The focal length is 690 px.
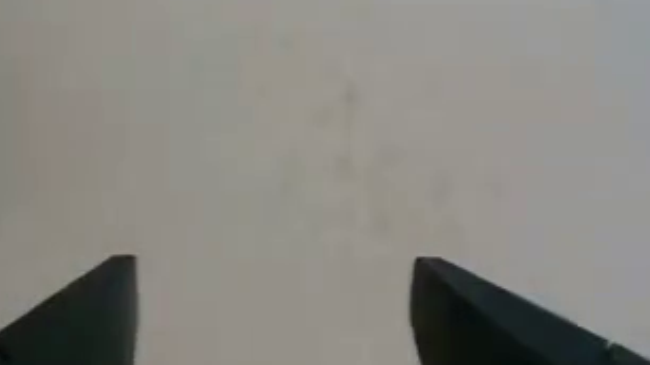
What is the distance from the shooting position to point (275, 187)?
0.23 m

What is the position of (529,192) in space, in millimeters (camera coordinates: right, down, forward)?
(73, 3, 267)

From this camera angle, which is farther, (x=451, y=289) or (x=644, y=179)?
(x=644, y=179)

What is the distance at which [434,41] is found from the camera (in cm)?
27.5

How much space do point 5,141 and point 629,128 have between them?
0.24 meters

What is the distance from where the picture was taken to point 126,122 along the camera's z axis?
21.9cm

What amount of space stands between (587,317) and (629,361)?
0.19 meters

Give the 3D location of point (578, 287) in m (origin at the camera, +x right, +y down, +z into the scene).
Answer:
(0.087, 0.037, 0.260)

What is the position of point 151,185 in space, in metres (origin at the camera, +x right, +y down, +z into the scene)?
(-0.055, 0.001, 0.216)

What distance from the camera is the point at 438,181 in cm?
25.5

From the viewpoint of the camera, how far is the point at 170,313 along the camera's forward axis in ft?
0.67

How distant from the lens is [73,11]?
0.734ft

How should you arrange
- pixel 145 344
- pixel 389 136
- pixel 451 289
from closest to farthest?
pixel 451 289, pixel 145 344, pixel 389 136

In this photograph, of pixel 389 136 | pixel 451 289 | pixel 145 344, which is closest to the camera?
pixel 451 289

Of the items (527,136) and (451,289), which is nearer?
(451,289)

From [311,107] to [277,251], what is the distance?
0.06 metres

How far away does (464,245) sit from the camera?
0.820 ft

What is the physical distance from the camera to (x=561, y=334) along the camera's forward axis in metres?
0.08

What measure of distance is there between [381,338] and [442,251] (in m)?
0.04

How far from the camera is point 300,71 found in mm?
250

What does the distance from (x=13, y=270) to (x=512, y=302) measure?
15.0cm

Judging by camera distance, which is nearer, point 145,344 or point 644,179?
point 145,344

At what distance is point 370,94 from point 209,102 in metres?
0.06
